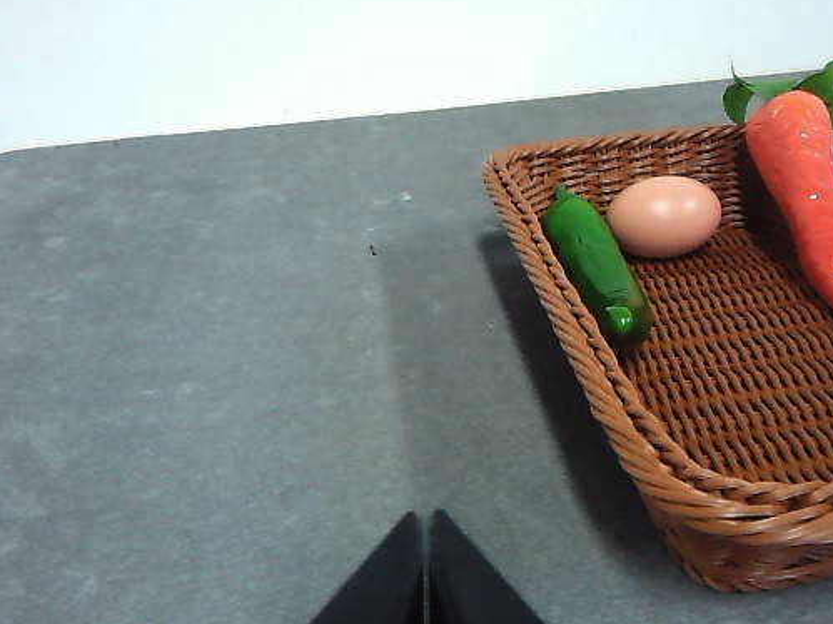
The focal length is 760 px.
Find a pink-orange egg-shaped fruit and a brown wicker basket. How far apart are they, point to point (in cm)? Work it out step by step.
Pink-orange egg-shaped fruit: at (663, 217), depth ≈ 39.5 cm
Brown wicker basket: at (748, 501), depth ≈ 19.9 cm
Gap in the image plane ≈ 11.5 cm
Depth gap = 39.5 - 19.9 = 19.6 cm
Total distance = √(gap in the image plane² + depth gap²) = √(11.5² + 19.6²) = 22.7 cm
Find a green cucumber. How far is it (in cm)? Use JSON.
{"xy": [598, 264], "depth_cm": 35.9}
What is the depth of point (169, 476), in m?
0.314
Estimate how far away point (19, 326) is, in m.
0.426
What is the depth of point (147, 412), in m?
0.351
